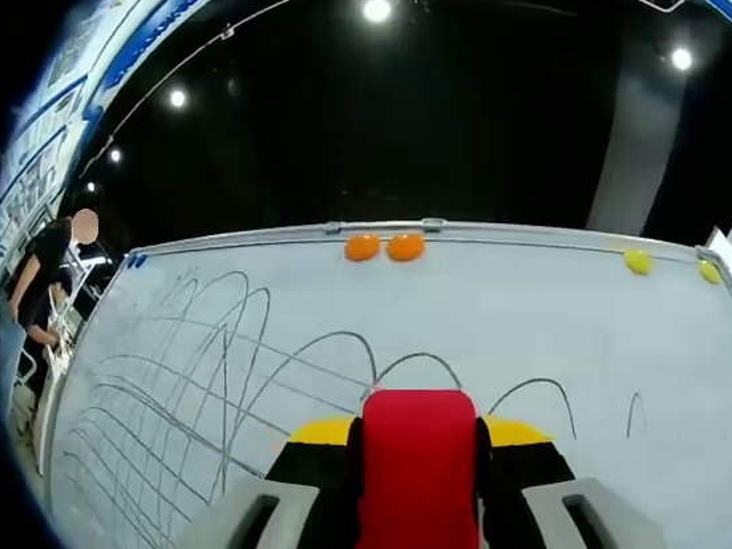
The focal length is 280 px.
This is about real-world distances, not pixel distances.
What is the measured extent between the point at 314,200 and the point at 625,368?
1.83 meters

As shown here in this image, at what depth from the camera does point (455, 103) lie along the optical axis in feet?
3.77

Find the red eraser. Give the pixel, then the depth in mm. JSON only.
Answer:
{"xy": [417, 491], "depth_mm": 77}

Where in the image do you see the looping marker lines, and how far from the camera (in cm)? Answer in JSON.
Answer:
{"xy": [214, 372], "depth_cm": 16.8}

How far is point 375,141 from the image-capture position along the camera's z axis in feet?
4.63

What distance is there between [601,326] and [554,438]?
0.257ft

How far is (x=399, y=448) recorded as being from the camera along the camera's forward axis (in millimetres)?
89

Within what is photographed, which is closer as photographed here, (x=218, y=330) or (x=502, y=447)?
(x=502, y=447)

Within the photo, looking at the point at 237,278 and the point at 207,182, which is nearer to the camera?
the point at 237,278

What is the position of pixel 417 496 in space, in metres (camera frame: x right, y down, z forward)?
(0.015, 0.079, 0.076)

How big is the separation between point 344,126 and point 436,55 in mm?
621

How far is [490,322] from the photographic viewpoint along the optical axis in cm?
14.9

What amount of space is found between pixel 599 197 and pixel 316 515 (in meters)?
1.94

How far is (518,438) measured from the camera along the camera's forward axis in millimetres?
73

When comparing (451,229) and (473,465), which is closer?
(473,465)

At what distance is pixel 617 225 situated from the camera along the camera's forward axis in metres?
1.29

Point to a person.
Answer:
(41, 285)

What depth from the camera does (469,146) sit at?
1286mm

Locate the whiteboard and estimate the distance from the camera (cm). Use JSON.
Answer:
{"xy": [520, 330], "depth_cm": 14.0}

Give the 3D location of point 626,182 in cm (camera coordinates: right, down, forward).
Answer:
(154.3, -62.2, 109.2)

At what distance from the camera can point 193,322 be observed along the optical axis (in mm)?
210
